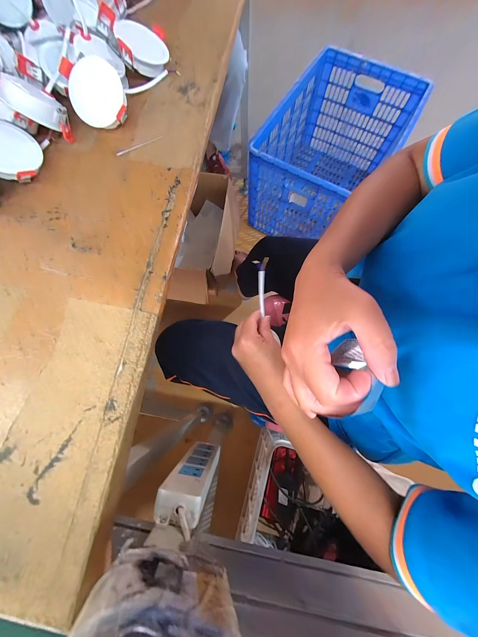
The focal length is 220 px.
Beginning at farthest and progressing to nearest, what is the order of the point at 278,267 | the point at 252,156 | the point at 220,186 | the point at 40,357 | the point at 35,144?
the point at 220,186 > the point at 252,156 > the point at 278,267 > the point at 35,144 > the point at 40,357

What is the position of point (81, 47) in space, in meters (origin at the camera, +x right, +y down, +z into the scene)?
(-0.213, -0.368, 0.304)

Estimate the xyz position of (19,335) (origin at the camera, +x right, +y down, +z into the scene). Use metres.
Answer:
(-0.242, 0.018, 0.247)

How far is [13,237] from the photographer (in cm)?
27.6

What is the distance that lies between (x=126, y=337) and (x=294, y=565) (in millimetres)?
356

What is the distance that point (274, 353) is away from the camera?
288 millimetres

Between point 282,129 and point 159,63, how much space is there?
35.03 inches

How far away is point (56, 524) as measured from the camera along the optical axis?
0.20 meters

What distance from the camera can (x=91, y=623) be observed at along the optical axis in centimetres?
14.1

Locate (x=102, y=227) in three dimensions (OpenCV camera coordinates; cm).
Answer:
(-17.0, -11.4, 28.1)

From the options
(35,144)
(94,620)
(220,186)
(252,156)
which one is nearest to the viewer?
(94,620)

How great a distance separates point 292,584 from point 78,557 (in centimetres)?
23.3

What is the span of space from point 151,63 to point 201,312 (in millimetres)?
783

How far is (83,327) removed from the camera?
0.25m

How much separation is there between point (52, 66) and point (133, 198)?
21.5cm

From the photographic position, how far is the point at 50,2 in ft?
1.02

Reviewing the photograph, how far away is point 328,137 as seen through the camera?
1.22 m

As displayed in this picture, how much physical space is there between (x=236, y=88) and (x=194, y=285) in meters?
0.67

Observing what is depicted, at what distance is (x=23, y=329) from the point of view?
0.817ft

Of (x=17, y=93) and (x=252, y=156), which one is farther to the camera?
(x=252, y=156)

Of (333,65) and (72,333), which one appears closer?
(72,333)

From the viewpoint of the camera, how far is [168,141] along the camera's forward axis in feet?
1.04

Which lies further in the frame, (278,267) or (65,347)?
(278,267)
